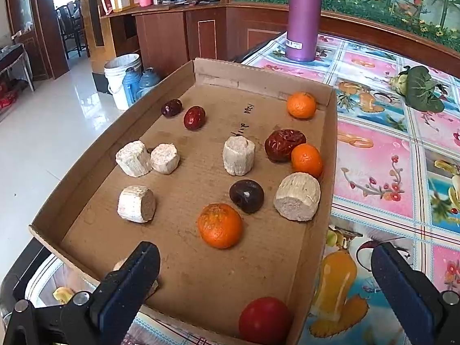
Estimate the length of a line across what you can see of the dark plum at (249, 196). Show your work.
True size ≈ 2.8 cm
Edge pixels: (236, 182), (260, 208)
Apparent size = √((260 - 236)² + (208 - 182)²) = 35 px
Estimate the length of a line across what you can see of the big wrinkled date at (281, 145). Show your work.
True size ≈ 4.0 cm
Edge pixels: (269, 160), (295, 130)
Apparent size = √((295 - 269)² + (160 - 130)²) = 40 px
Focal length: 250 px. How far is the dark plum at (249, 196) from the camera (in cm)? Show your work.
Depth = focal length × true size / apparent size = 250 × 2.8 / 35 = 20.0 cm
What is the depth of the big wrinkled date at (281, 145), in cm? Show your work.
Depth = focal length × true size / apparent size = 250 × 4.0 / 40 = 25.0 cm
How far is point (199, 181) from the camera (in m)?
0.217
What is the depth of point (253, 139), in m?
0.262
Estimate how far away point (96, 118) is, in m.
1.631
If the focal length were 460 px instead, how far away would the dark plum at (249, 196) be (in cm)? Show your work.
Depth = focal length × true size / apparent size = 460 × 2.8 / 35 = 36.8 cm
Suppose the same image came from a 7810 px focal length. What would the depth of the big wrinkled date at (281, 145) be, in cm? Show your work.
Depth = focal length × true size / apparent size = 7810 × 4.0 / 40 = 781.0 cm
